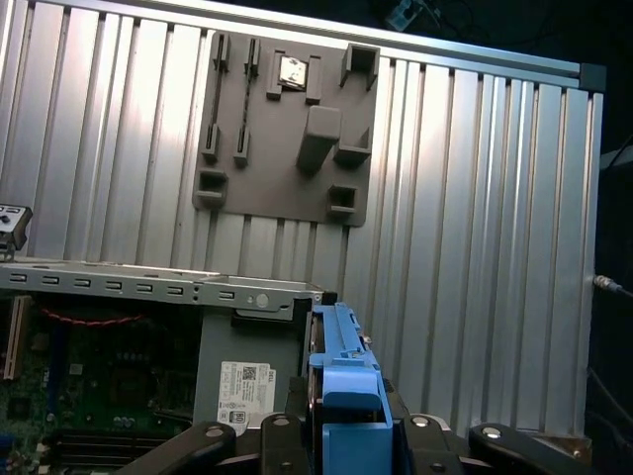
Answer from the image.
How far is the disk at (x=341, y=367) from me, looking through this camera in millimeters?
123mm.
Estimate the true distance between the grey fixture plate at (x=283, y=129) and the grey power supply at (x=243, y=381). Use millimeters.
296mm.
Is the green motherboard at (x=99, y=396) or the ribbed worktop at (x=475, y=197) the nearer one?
The green motherboard.
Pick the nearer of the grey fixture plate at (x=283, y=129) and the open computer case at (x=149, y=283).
The open computer case.
